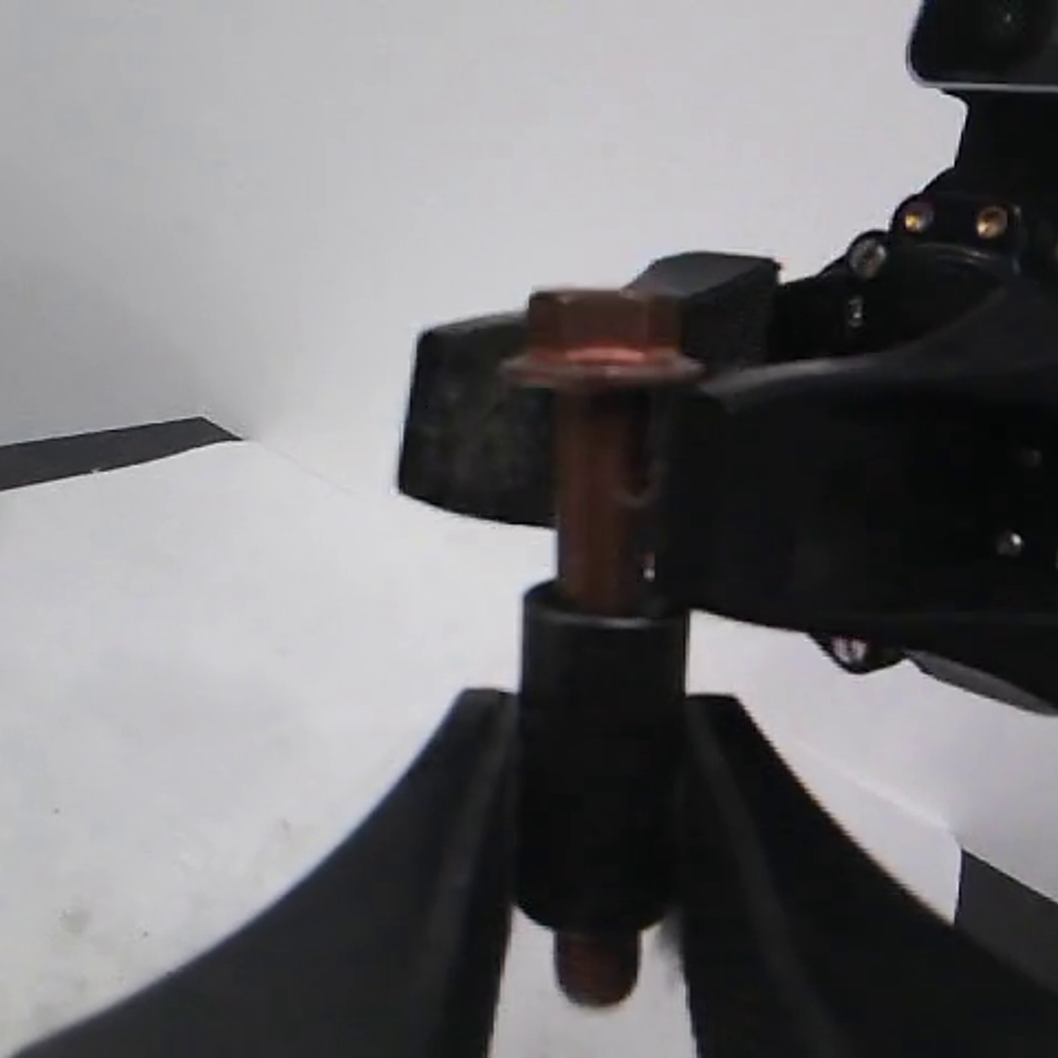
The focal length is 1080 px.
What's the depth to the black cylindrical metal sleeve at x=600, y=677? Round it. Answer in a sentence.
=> The black cylindrical metal sleeve at x=600, y=677 lies at roughly 4 in from the camera.
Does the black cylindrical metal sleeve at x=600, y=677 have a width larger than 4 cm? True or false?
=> False
